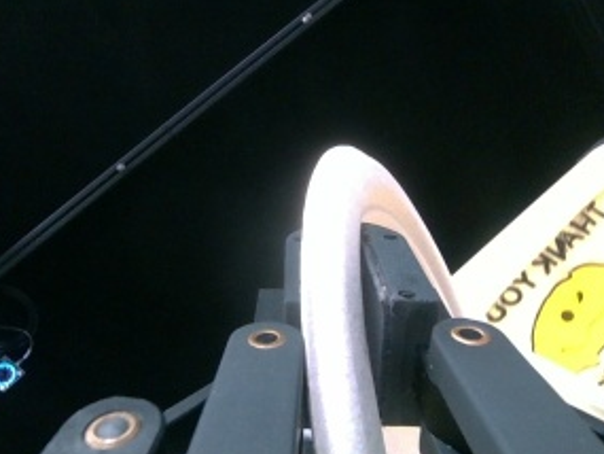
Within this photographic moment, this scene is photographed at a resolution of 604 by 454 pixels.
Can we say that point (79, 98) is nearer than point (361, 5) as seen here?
Yes

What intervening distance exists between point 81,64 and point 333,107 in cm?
66.1

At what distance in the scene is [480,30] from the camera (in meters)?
1.370

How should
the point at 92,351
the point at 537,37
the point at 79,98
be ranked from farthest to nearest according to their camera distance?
1. the point at 537,37
2. the point at 92,351
3. the point at 79,98

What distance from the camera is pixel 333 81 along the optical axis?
129.1cm

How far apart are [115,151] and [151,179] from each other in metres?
0.112

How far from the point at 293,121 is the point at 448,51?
51.1 centimetres

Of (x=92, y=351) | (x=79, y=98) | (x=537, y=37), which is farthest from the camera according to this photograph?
(x=537, y=37)

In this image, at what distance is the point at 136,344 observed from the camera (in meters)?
1.287

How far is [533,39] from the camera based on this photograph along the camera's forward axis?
4.646 feet

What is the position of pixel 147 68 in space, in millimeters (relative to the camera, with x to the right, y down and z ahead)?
(-395, -403, 1169)

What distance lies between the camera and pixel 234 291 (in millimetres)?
1324

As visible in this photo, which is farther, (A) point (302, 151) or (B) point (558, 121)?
(B) point (558, 121)

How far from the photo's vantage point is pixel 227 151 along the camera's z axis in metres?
1.254

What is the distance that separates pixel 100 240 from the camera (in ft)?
3.995

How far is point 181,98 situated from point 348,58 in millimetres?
475

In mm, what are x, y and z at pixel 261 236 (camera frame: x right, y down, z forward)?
(-115, 27, 1316)

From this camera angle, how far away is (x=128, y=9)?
3.730 ft

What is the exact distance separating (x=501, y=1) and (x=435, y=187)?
0.583 metres

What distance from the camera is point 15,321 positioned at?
47.01 inches

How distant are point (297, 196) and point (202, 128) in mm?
322

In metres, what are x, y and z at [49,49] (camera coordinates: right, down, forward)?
(-0.614, -0.431, 1.110)

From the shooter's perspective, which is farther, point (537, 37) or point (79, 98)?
point (537, 37)
